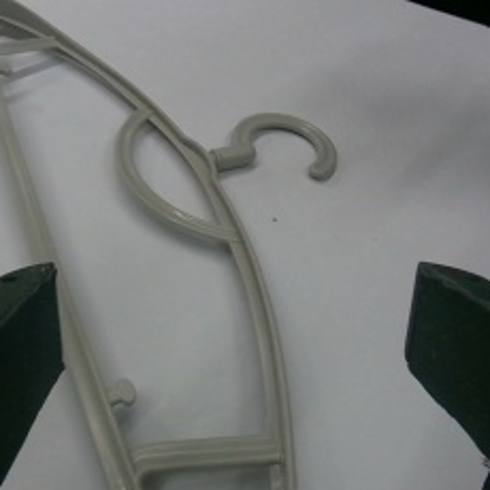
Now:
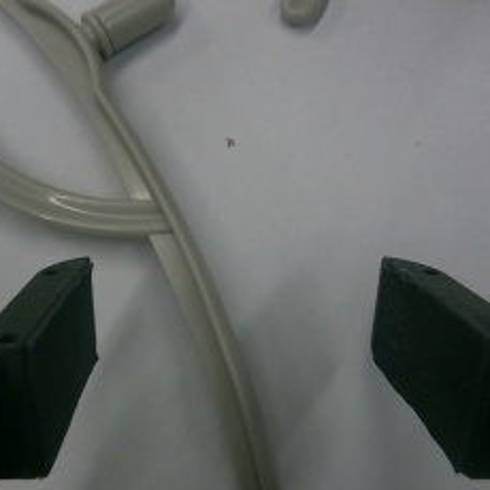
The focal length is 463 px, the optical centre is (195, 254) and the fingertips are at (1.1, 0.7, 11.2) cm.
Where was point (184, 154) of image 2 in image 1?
[250, 218]
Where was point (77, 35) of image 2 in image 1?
[207, 156]
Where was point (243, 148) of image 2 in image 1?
[282, 223]
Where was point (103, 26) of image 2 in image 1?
[220, 156]
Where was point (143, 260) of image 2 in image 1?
[222, 256]
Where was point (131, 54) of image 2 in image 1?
[229, 174]
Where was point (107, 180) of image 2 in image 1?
[208, 216]
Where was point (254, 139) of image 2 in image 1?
[289, 220]
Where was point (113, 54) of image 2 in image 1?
[221, 170]
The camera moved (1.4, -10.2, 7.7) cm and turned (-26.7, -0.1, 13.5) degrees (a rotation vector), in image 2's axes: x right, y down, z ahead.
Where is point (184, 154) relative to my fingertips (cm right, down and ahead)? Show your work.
Match in image 1: (250, 218)
Lens distortion: small
Corrected for the turn = (250, 218) rotated by (26.7, 0.1, -13.5) degrees = (220, -39)
Disparity in y = -39 - 154 = -193 px
Pixels from centre = -39 - 254 = -293 px
Depth = (focal length · move down - pixels from centre · move ahead) / disparity = (463 · (-10.2) - (-293) · 7.7) / (-193) = (-4722.6 - (-2256.1)) / (-193) = -2466.5 / (-193) = 12.8 cm
Right of the camera = (x - centre x) · depth / focal length = (184 - 195) · 12.8 / 463 = -0.3 cm
Down from the camera = (y - centre y) · depth / focal length = (154 - 254) · 12.8 / 463 = -2.8 cm
Offset = (right, down, depth) - fingertips = (-0.3, -2.8, 12.8) - (1.1, 0.7, 11.2) = (-1.4, -3.5, 1.6) cm
Between the fingers? no
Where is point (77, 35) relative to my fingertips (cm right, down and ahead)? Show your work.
Match in image 1: (207, 156)
Lens distortion: small
Corrected for the turn = (207, 156) rotated by (26.7, 0.1, -13.5) degrees = (152, -114)
Disparity in y = -114 - 35 = -149 px
Pixels from centre = -114 - 254 = -368 px
Depth = (focal length · move down - pixels from centre · move ahead) / disparity = (463 · (-10.2) - (-368) · 7.7) / (-149) = (-4722.6 - (-2833.6)) / (-149) = -1889 / (-149) = 12.7 cm
Right of the camera = (x - centre x) · depth / focal length = (77 - 195) · 12.7 / 463 = -3.2 cm
Down from the camera = (y - centre y) · depth / focal length = (35 - 254) · 12.7 / 463 = -6.0 cm
Offset = (right, down, depth) - fingertips = (-3.2, -6.0, 12.7) - (1.1, 0.7, 11.2) = (-4.3, -6.7, 1.5) cm
Between the fingers? no
